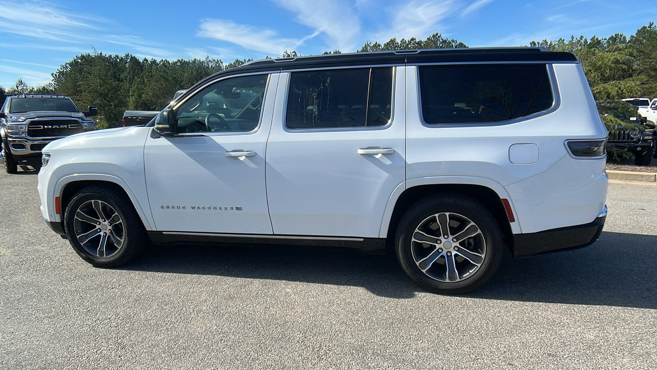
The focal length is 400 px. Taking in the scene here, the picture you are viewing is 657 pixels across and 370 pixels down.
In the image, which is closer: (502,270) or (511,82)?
(511,82)

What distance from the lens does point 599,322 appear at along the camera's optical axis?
292cm

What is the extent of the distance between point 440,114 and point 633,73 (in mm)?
11894

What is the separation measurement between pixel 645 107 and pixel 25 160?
2799 centimetres

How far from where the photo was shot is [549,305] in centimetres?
320

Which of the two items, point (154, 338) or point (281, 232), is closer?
point (154, 338)

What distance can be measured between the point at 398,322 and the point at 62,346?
7.76ft

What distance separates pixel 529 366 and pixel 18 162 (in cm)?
1282

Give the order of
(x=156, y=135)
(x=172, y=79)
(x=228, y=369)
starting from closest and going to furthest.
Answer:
1. (x=228, y=369)
2. (x=156, y=135)
3. (x=172, y=79)

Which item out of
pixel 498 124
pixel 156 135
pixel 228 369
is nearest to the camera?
pixel 228 369

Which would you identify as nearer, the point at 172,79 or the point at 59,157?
the point at 59,157

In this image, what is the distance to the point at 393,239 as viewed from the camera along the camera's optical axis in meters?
3.58

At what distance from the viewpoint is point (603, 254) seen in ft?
13.8

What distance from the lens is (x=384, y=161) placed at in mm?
3262

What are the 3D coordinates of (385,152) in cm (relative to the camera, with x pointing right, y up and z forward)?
(46, 26, 324)

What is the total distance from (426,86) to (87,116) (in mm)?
12076

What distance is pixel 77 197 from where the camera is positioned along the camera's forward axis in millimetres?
3975

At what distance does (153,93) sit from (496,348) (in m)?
55.8

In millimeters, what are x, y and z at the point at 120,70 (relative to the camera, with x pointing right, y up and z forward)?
(-40463, 22205, 78500)

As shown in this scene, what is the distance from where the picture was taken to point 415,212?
3303 mm

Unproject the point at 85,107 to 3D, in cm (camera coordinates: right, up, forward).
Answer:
(-2153, 683, 3584)

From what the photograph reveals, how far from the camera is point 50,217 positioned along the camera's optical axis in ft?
13.5

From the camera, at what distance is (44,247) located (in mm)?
4754
